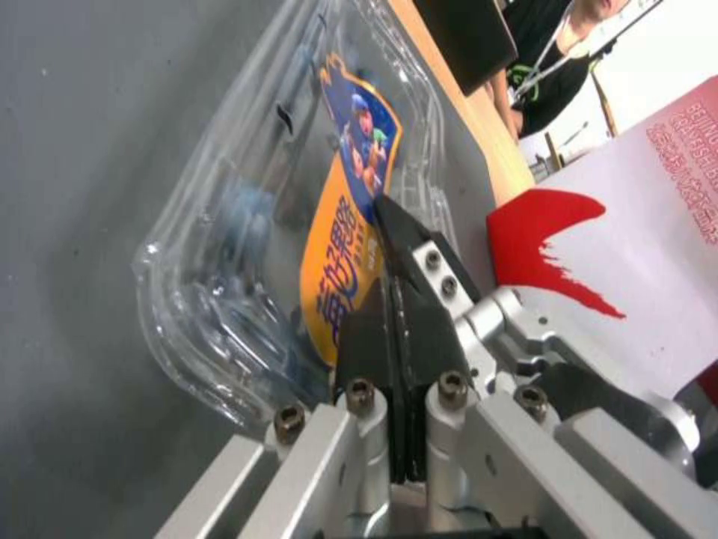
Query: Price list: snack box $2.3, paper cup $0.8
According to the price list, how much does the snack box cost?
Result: The snack box costs $2.3.
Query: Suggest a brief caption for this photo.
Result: Robot gripper over clear plastic packaging
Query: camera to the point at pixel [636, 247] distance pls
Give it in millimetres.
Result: 256
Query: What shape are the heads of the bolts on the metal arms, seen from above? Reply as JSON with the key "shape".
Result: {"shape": "round"}
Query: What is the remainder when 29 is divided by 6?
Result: Five
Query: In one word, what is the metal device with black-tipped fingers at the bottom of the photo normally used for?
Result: Gripping
